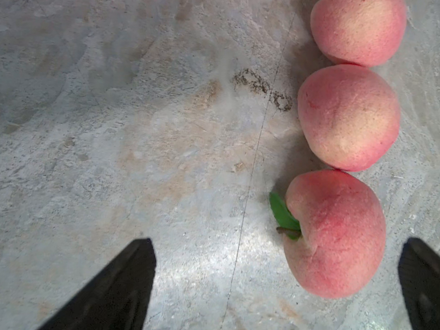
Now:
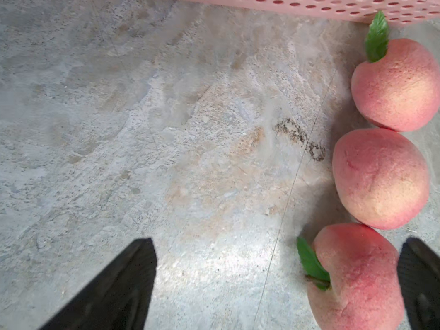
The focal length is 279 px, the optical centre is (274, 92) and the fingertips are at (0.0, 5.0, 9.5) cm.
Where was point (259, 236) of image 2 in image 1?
[227, 195]
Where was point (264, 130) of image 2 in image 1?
[220, 83]
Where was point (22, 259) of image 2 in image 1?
out of view
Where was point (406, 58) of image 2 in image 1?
out of view
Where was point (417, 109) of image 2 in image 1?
[377, 34]
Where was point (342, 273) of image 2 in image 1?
[309, 217]
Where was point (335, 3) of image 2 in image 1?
out of view
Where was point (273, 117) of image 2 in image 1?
[229, 69]
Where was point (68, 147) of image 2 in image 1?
[1, 117]
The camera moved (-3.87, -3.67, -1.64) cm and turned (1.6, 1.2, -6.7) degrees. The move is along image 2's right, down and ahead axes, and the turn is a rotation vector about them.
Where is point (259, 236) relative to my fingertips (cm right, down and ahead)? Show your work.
In image 1: (227, 195)
Lens distortion: small
Corrected for the turn = (227, 195) rotated by (-1.6, -1.2, 6.7) degrees = (208, 198)
Disparity in x = 208 - 259 = -51 px
Pixels from centre = 208 - 274 = -66 px
Depth = (focal length * move right - pixels from centre * move ahead) / disparity = (279 * (-3.87) - (-66) * (-1.64)) / (-51) = (-1079.73 - 108.24) / (-51) = -1187.97 / (-51) = 23.3 cm
Right of the camera ≈ -1.2 cm
Down from the camera ≈ 11.3 cm
From the fingertips = (right, down, depth) - fingertips = (-1.2, 11.3, 23.3) - (0.0, 5.0, 9.5) = (-1.2, 6.3, 13.8) cm
Between the fingers? no
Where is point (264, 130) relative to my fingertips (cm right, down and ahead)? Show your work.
In image 1: (220, 83)
Lens distortion: small
Corrected for the turn = (220, 83) rotated by (-1.6, -1.2, 6.7) degrees = (215, 84)
Disparity in x = 215 - 264 = -49 px
Pixels from centre = 215 - 274 = -59 px
Depth = (focal length * move right - pixels from centre * move ahead) / disparity = (279 * (-3.87) - (-59) * (-1.64)) / (-49) = (-1079.73 - 96.76) / (-49) = -1176.49 / (-49) = 24.0 cm
Right of the camera ≈ -0.9 cm
Down from the camera ≈ 3.1 cm
From the fingertips = (right, down, depth) - fingertips = (-0.9, 3.1, 24.0) - (0.0, 5.0, 9.5) = (-0.9, -1.9, 14.5) cm
Between the fingers? no
